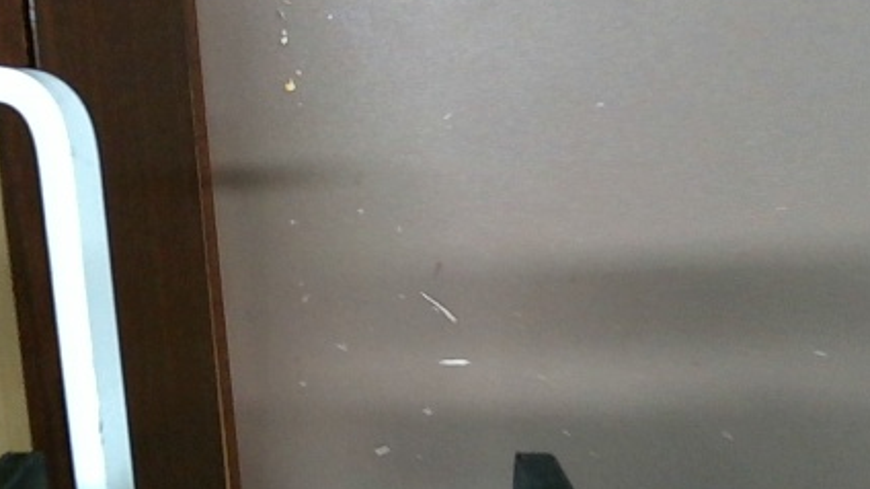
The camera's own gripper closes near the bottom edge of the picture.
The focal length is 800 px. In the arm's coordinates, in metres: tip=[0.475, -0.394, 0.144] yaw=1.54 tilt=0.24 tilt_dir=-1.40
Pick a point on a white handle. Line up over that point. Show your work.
White handle: at (52, 109)
Where the gripper would land: (396, 286)
Error right in the image ~ -0.043 m
Error up in the image ~ 0.078 m
Image right, in the arm's axes = (cos(yaw), sin(yaw)) = (cos(1.54), sin(1.54)) = (0.031, 1.000)
Image up, in the arm's axes = (-sin(yaw), cos(yaw)) = (-1.000, 0.031)
Move = error right * image right + error up * image up = -0.043 * (0.031, 1.000) + 0.078 * (-1.000, 0.031) = (-0.079, -0.041) m
New position = tip + move = (0.475, -0.394) + (-0.079, -0.041) = (0.396, -0.435) m
Length of the move = sqrt((-0.079)**2 + (-0.041)**2) = 0.089 m
Lined up already (within 0.02 m)? 0.089 >= 0.02, so no
